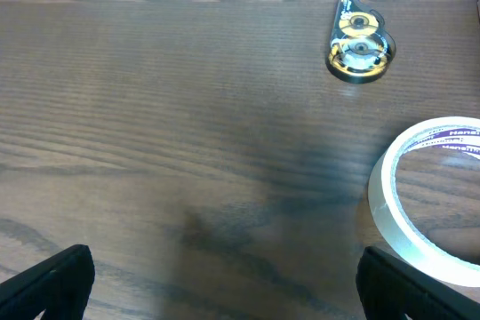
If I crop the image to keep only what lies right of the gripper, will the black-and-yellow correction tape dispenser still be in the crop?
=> yes
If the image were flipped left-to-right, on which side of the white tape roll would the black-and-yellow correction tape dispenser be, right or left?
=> right
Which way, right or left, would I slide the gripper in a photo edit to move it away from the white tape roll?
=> left
